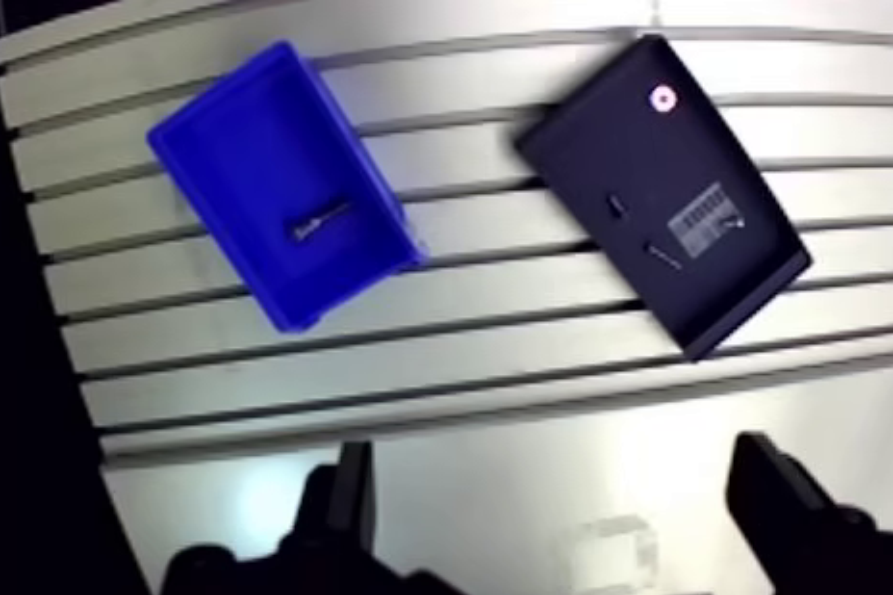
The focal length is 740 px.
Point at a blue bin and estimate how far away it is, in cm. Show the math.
Location: (260, 151)
Edge pixels: (215, 240), (361, 143)
Apparent span = √((361 − 215)² + (240 − 143)²) = 175 px
True span ≈ 10.5 cm
Distance from the camera = focal length × true span ÷ apparent span = 740 × 10.5 ÷ 175 = 44.4 cm
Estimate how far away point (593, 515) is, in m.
0.608
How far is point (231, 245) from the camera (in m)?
0.433
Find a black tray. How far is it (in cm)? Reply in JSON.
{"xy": [647, 170], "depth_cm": 48.9}
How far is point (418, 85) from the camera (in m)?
0.466
